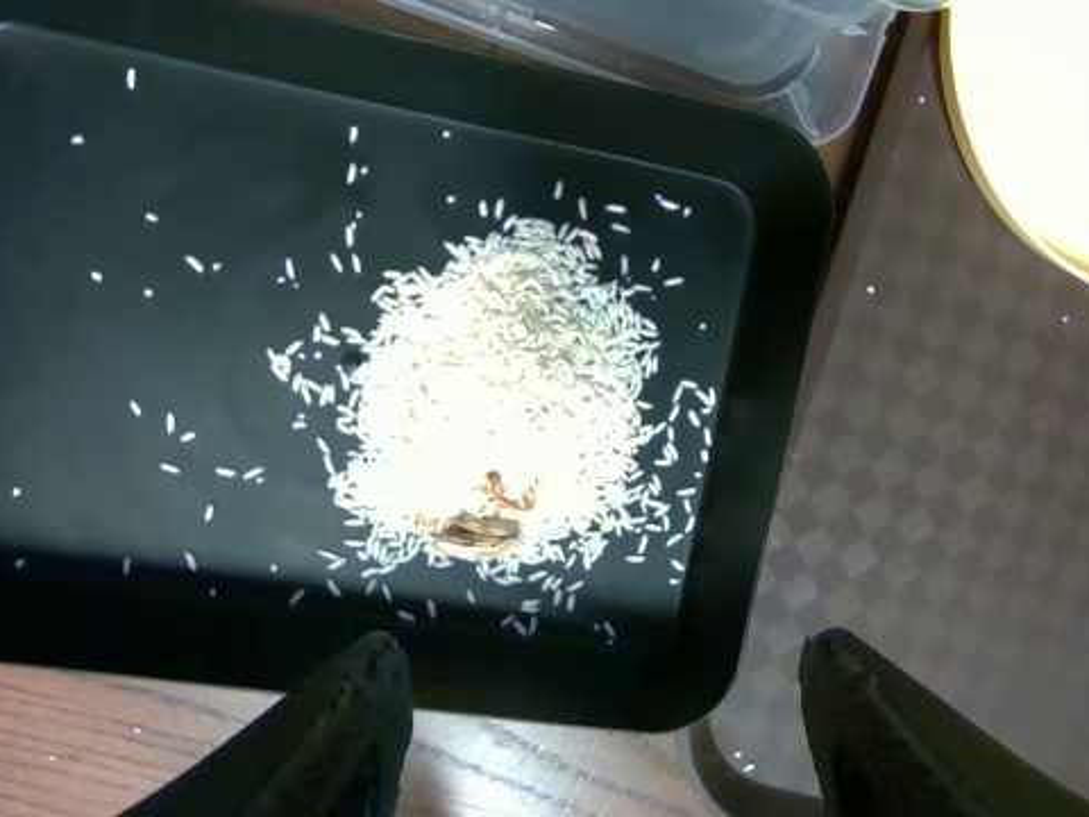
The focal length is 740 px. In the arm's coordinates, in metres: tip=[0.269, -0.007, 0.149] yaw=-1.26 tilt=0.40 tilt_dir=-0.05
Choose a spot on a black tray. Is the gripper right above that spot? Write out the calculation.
Black tray: pixel (214, 150)
Where the gripper would land: (530, 470)
Error right in the picture ≈ -0.097 m
Error up in the picture ≈ 0.100 m
Picture right, in the arm's axes = (cos(yaw), sin(yaw)) = (cos(-1.26), sin(-1.26)) = (0.306, -0.952)
Picture up, in the arm's axes = (-sin(yaw), cos(yaw)) = (0.952, 0.306)
Move = error right × picture right + error up × picture up = -0.097 × (0.306, -0.952) + 0.100 × (0.952, 0.306) = (0.066, 0.123) m
Target = tip + move = (0.269, -0.007) + (0.066, 0.123) = (0.335, 0.116) m
Distance to move = √(0.066² + 0.123²) = 0.140 m
Lined up (within 0.02 m)? 0.140 ≥ 0.02, so no
